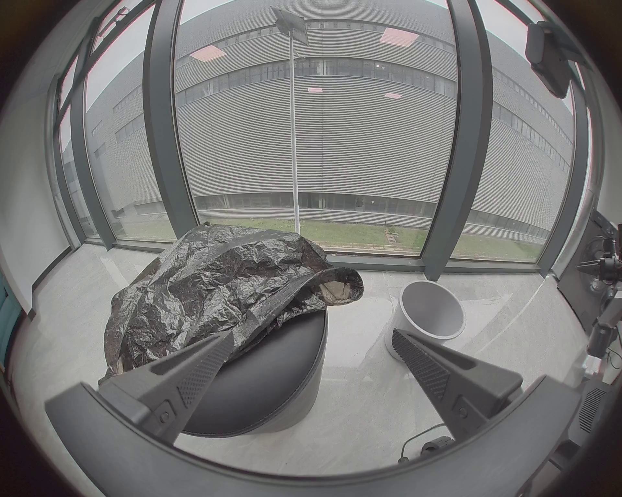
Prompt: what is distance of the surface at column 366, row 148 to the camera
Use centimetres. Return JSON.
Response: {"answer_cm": 65.5}

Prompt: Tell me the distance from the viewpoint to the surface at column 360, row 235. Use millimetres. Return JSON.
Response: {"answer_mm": 902}

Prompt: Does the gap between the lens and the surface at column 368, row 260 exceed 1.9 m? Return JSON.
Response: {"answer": false}

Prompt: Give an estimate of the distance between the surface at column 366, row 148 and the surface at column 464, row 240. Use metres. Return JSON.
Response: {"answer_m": 0.839}

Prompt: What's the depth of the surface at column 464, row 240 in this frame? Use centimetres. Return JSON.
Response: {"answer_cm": 82.3}

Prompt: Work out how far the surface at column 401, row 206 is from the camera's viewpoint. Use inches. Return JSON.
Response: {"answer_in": 30.8}

